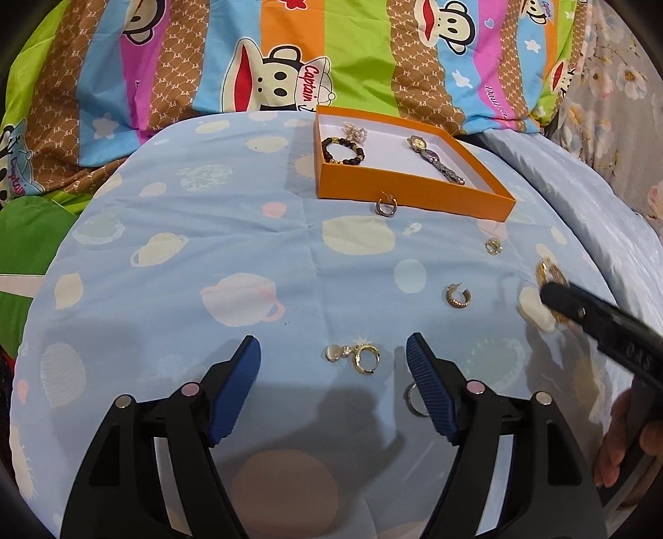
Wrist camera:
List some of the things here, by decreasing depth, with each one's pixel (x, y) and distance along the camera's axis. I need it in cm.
- orange box: [390, 166]; 26.6 cm
- gold ring: [493, 246]; 20.1 cm
- gold hoop earring: [333, 353]; 12.5 cm

